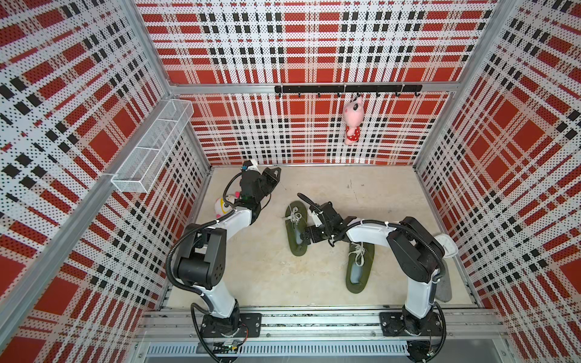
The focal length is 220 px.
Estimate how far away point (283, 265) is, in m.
0.89
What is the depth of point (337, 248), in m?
0.93
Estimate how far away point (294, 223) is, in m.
0.93
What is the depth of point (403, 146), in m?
1.19
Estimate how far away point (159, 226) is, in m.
0.87
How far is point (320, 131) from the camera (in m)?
1.13
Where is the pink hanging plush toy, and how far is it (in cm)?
(353, 109), 91.8 cm
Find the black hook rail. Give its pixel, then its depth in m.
(377, 89), 0.916 m
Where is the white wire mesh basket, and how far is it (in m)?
(136, 175), 0.693 m
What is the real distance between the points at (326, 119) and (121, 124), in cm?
78.3
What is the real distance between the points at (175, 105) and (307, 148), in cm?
64.2
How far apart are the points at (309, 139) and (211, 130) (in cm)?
49.3
